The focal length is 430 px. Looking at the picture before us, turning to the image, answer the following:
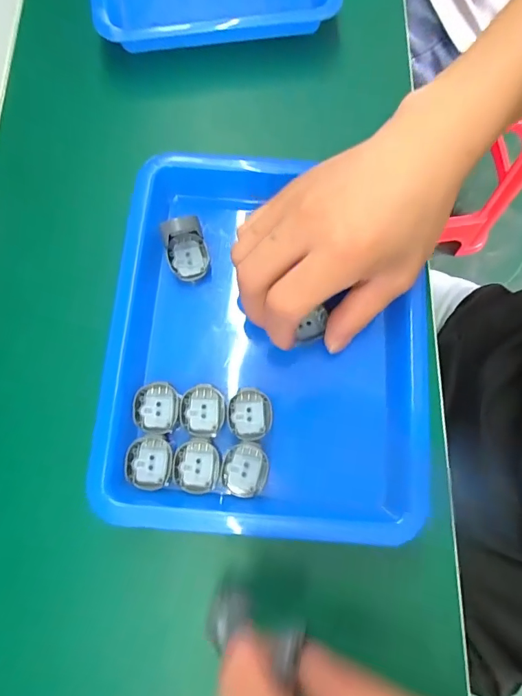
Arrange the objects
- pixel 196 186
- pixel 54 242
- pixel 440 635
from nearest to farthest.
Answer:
1. pixel 440 635
2. pixel 196 186
3. pixel 54 242

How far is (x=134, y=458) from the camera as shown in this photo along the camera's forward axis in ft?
0.79

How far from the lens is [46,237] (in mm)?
390

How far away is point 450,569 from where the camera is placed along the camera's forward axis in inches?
9.66

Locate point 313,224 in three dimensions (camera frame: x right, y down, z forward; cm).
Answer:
(2.4, -5.6, 19.7)

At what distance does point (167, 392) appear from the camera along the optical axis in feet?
0.81

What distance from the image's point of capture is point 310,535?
217 mm

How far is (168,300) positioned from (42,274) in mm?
197

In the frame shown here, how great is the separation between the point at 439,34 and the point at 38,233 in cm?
54.3

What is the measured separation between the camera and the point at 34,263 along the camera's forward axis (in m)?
0.39

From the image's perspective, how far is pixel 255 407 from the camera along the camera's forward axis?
0.810 feet

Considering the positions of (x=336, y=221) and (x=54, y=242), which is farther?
(x=54, y=242)

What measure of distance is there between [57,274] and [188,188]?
0.647ft

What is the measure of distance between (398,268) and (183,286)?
4.99 inches

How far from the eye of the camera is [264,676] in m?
0.14

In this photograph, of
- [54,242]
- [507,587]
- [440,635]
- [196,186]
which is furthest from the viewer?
[54,242]

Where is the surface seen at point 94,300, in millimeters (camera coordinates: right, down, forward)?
(-159, -45, 414)

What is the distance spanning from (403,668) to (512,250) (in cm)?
107.7

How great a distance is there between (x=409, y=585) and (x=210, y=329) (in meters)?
0.19

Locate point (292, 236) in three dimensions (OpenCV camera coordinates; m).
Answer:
(0.015, -0.052, 0.202)

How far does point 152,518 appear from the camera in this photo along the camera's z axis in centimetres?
21.8

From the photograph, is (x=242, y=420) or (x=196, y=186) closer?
(x=242, y=420)

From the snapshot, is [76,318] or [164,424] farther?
[76,318]
